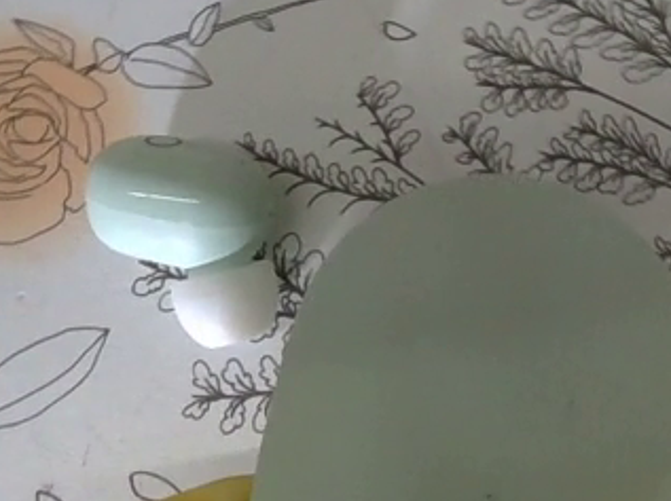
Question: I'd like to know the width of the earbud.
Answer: 1.8 cm.

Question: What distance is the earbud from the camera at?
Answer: 9.1 cm.

